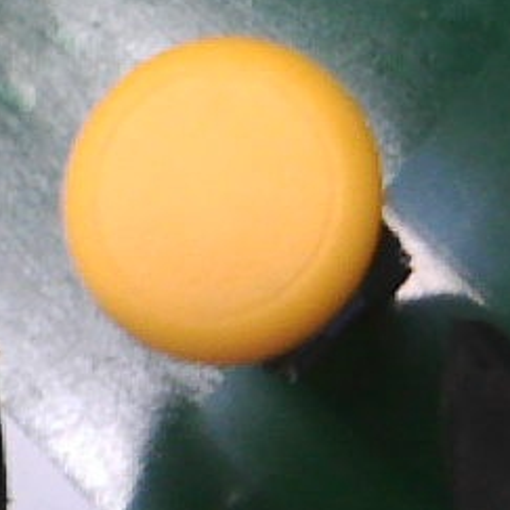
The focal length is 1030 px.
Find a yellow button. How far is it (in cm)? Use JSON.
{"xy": [225, 171], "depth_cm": 12.5}
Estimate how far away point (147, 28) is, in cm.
20.5
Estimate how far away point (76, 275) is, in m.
0.20
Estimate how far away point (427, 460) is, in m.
0.18
